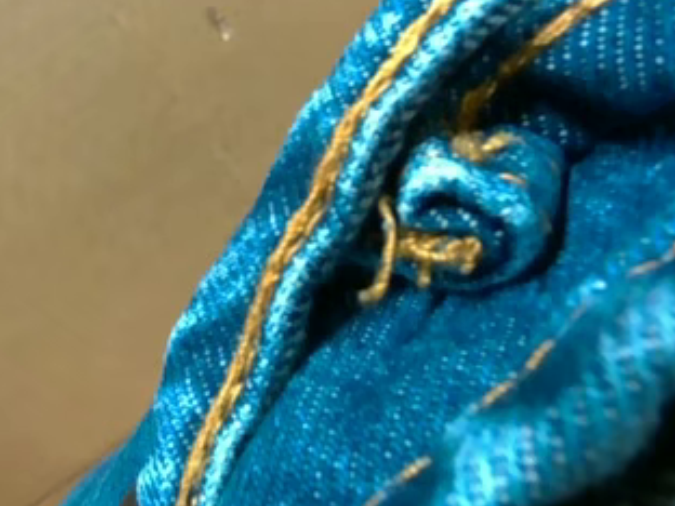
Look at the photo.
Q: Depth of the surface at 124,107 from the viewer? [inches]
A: Around 15.1 inches.
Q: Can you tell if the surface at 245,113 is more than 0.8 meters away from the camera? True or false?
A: False
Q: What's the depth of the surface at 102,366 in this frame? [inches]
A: Somewhere near 18.7 inches.
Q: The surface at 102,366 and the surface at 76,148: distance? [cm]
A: It comes to 16.9 centimeters.
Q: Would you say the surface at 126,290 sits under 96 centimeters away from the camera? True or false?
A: True
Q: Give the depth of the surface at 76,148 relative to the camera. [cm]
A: Maybe 38.2 centimeters.
